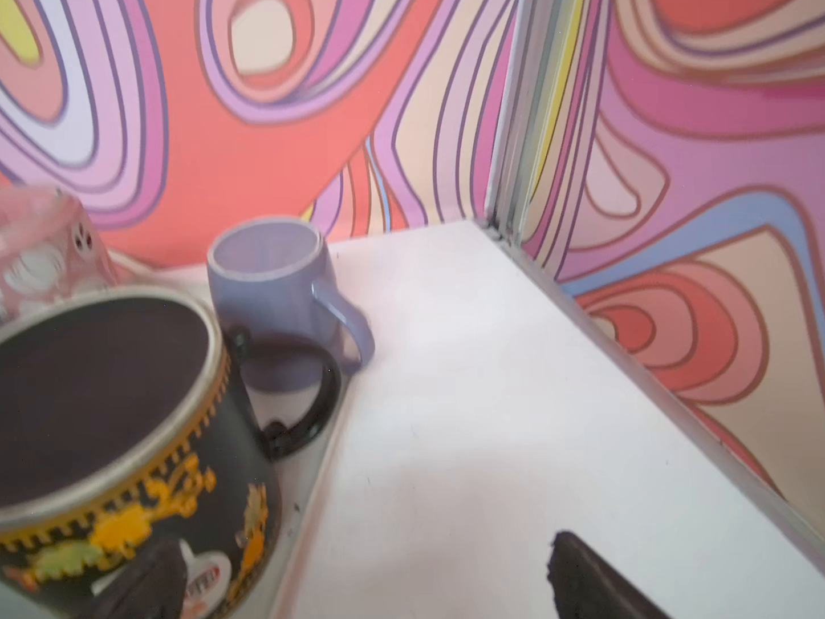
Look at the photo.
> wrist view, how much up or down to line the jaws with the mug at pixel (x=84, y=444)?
9 mm up
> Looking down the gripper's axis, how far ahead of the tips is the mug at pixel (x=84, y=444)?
~27 mm
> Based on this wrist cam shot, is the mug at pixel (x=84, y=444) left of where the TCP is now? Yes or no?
yes
